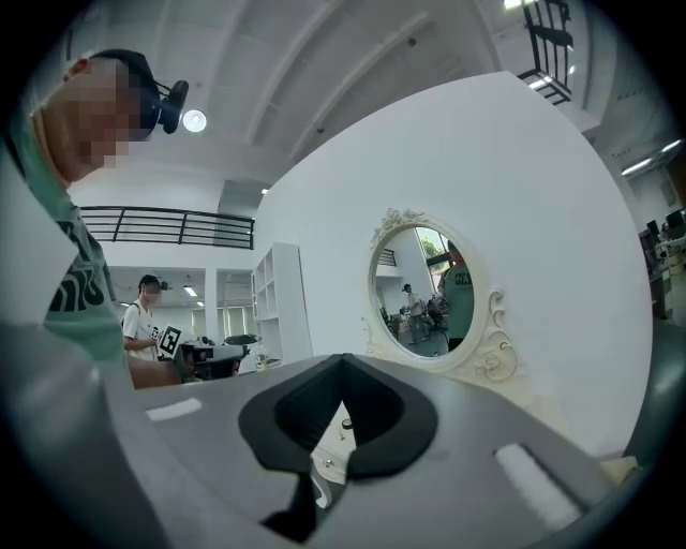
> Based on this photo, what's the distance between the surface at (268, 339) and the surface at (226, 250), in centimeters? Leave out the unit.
218.2
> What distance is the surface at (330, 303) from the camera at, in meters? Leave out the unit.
1.039
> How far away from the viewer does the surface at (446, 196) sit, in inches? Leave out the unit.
20.0
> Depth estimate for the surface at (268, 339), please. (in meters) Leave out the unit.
1.436
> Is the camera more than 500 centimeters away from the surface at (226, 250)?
no
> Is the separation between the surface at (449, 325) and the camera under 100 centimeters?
yes
